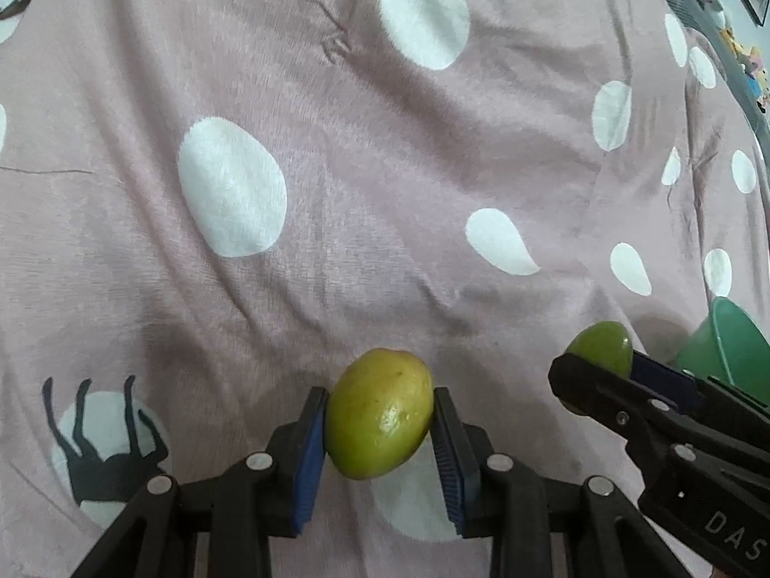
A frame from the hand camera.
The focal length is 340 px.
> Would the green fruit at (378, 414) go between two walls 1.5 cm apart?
nope
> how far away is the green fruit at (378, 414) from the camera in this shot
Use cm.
Looks like 9.6 cm.
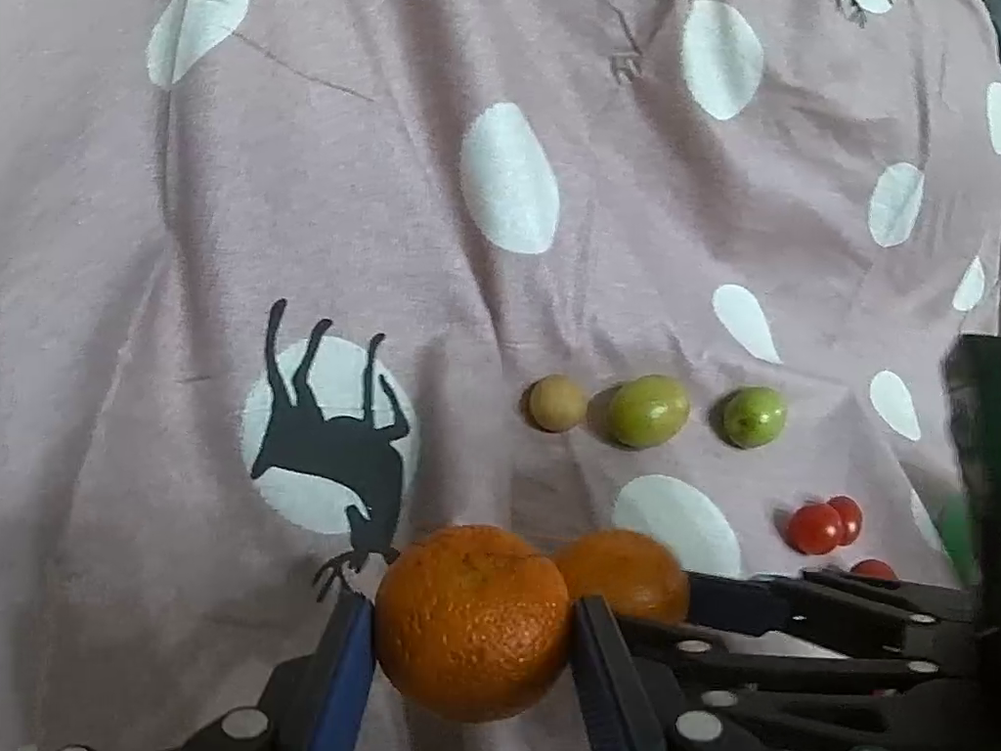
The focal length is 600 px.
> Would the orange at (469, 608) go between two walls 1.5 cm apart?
nope
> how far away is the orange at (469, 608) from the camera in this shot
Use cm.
Looks like 10.7 cm.
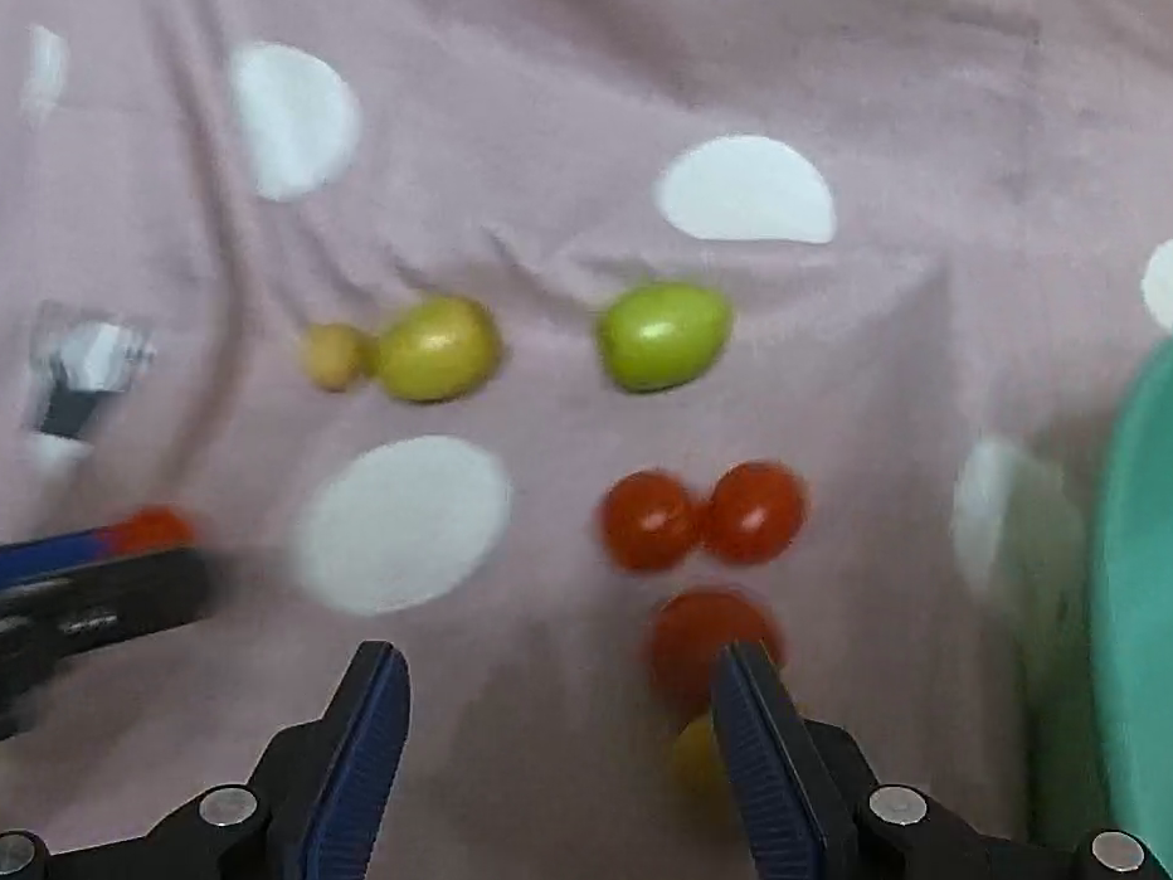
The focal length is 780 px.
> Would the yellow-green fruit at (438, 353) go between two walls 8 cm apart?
yep
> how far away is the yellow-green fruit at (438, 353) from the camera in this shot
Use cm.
Looks like 26.0 cm.
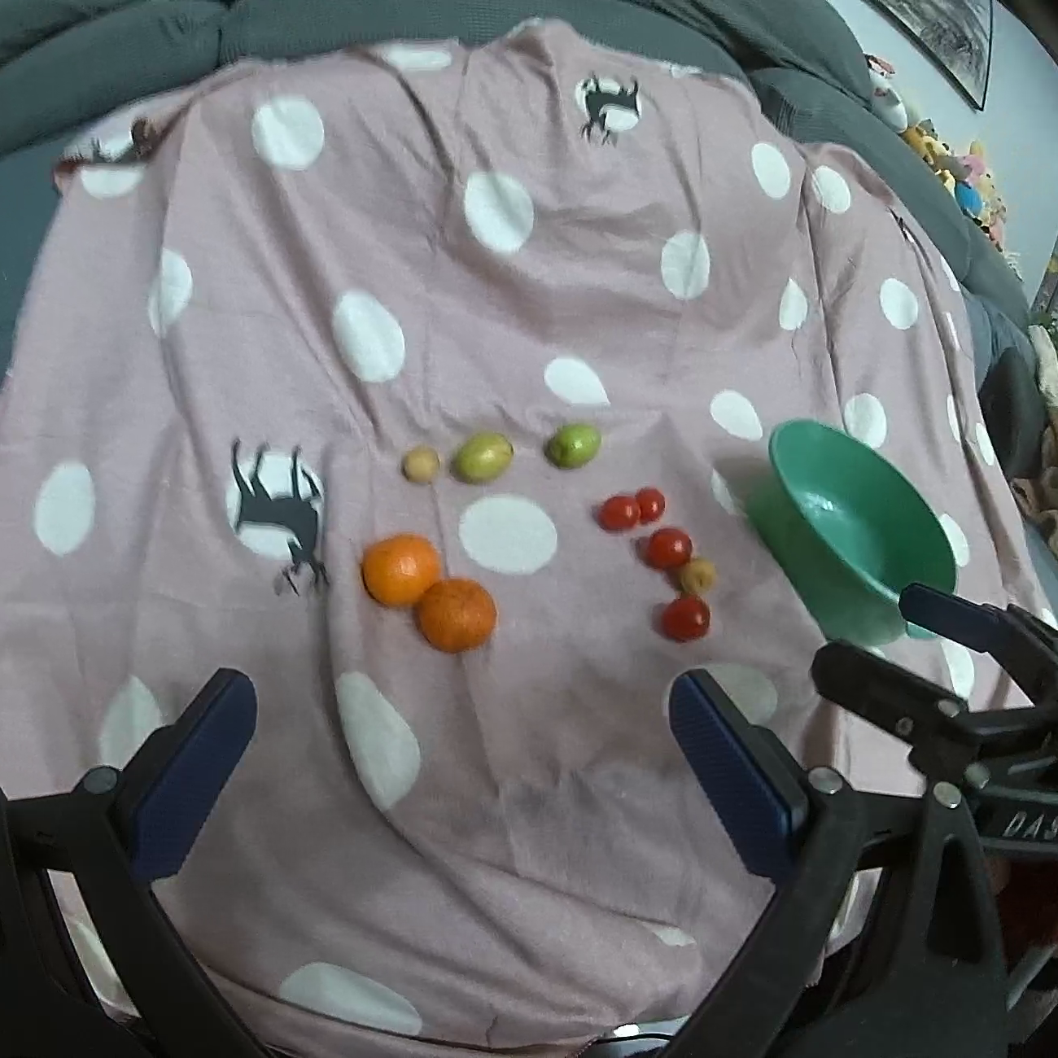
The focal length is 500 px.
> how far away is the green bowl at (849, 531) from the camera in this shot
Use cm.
Looks like 37.9 cm.
